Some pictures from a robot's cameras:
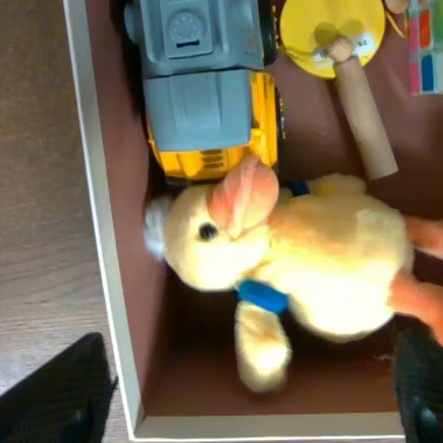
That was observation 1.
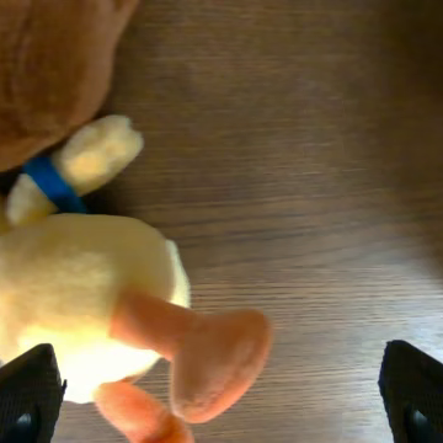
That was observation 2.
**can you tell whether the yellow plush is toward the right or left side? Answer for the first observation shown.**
right

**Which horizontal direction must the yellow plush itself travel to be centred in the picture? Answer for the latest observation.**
right

